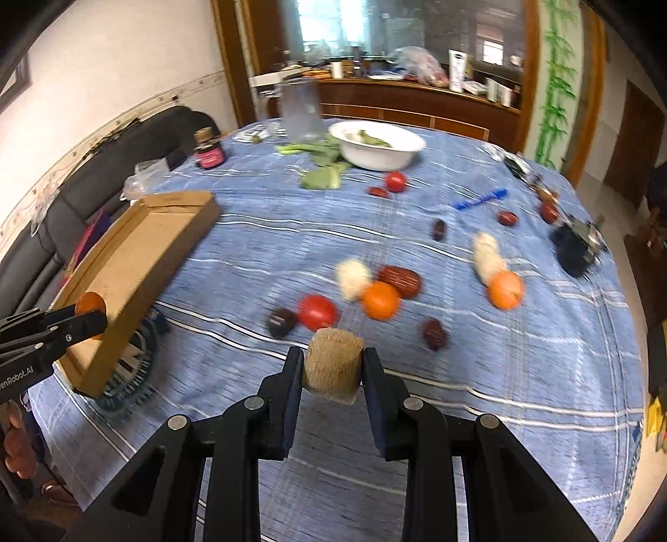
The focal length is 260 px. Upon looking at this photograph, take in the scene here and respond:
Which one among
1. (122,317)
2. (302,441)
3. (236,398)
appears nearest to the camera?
(302,441)

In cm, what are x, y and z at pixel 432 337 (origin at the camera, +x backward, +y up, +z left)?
(-18.7, -3.9, -8.1)

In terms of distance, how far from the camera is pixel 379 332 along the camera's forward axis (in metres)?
0.207

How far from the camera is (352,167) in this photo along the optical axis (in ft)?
1.255

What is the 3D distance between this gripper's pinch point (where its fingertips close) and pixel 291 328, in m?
0.086

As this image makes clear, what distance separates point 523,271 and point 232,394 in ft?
1.009

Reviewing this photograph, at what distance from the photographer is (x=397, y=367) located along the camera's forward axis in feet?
0.614

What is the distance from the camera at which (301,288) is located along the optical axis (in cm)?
24.0

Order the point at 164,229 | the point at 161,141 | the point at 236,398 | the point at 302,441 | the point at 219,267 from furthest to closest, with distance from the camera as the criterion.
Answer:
the point at 161,141
the point at 164,229
the point at 219,267
the point at 236,398
the point at 302,441

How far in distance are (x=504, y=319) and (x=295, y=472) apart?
0.722 feet

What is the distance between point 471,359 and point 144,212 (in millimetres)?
536

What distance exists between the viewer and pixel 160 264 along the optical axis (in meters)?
0.243

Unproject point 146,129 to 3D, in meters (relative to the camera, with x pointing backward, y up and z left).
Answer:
(-0.847, 0.788, 0.909)

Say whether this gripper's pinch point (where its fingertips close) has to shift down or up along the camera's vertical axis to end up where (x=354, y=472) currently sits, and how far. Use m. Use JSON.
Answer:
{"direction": "down", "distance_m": 0.089}

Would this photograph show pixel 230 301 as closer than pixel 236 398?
No

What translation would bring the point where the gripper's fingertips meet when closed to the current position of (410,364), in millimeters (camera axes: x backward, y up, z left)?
(-58, -23, -63)

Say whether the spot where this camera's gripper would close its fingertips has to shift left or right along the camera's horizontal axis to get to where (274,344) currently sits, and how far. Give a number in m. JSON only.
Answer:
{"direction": "left", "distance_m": 0.047}

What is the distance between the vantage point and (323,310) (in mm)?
198

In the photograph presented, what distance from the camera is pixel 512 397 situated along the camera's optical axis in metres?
0.155

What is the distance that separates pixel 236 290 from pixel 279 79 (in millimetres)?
1116

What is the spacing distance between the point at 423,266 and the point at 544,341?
0.492 feet

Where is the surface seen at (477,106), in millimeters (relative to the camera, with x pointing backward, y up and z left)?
(-591, 610, -496)

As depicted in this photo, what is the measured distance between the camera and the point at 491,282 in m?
0.206

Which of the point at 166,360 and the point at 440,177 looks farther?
the point at 440,177

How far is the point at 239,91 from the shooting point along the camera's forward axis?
44.25 inches

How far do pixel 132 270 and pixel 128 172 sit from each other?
1.010m

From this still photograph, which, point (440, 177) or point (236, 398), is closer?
point (236, 398)
